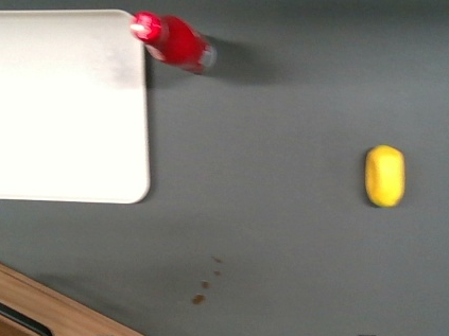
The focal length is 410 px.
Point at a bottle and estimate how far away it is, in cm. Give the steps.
Position in the image: (173, 43)
Edges: (164, 62), (182, 20)
Apparent size = √((182 - 164)² + (62 - 20)²) = 46 px
Physical size ≈ 4.9 cm
Distance from the camera = focal length · physical size / apparent size = 410 · 4.9 / 46 = 43.7 cm
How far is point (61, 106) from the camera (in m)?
0.58
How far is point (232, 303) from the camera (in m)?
0.62
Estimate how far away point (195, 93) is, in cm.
56.3
